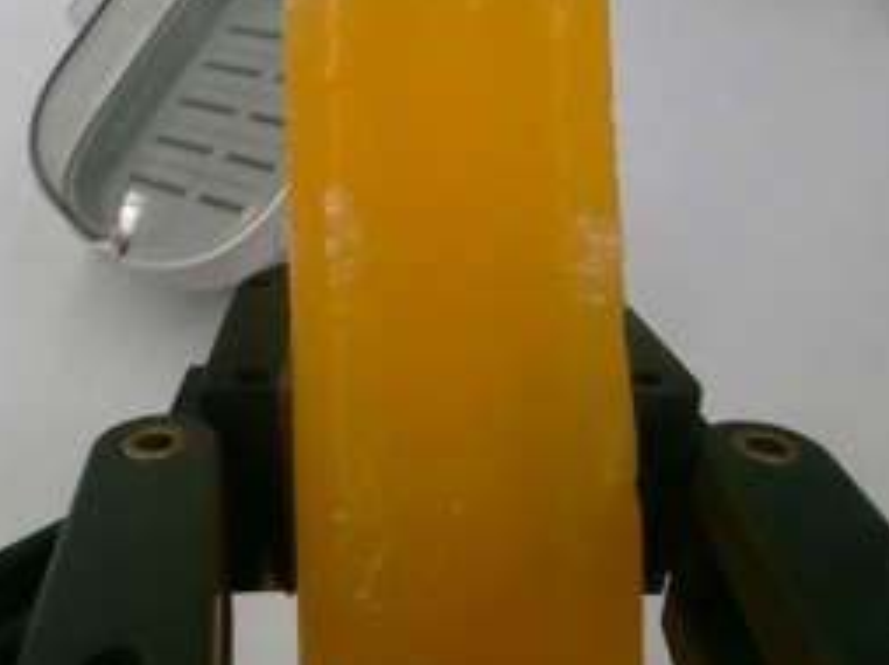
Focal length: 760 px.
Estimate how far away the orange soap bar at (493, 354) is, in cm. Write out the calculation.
True size ≈ 3.4 cm
Endpoints: (292, 362), (624, 350)
Size in the image = √((624 - 292)² + (362 - 350)²) = 332 px
Distance = focal length × true size / size in the image = 760 × 3.4 / 332 = 7.8 cm
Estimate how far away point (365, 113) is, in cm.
7.8
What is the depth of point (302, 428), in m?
0.078
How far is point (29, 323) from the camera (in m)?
0.271
